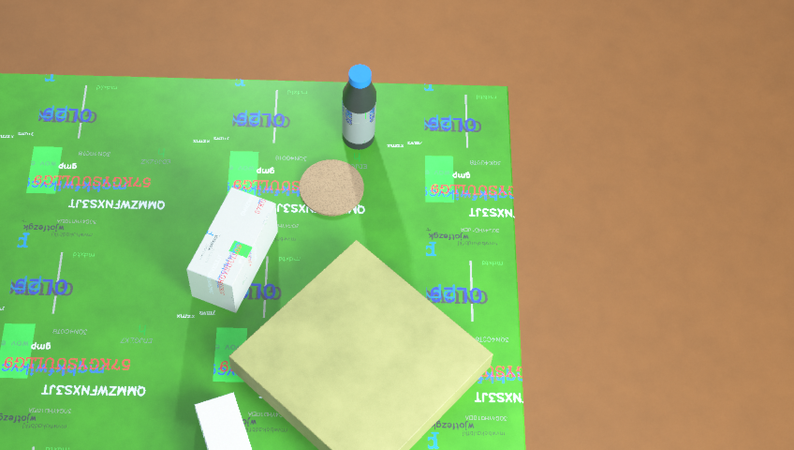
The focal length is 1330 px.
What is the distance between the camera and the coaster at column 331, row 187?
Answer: 1.84 metres
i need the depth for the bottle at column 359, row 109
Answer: 1.79 metres
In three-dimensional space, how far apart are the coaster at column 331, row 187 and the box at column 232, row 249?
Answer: 0.20 metres
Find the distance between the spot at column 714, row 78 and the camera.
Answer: 3.02 metres
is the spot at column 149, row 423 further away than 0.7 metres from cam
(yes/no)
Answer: yes
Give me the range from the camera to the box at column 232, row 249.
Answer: 1.70 metres
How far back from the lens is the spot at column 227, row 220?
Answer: 1.72 metres
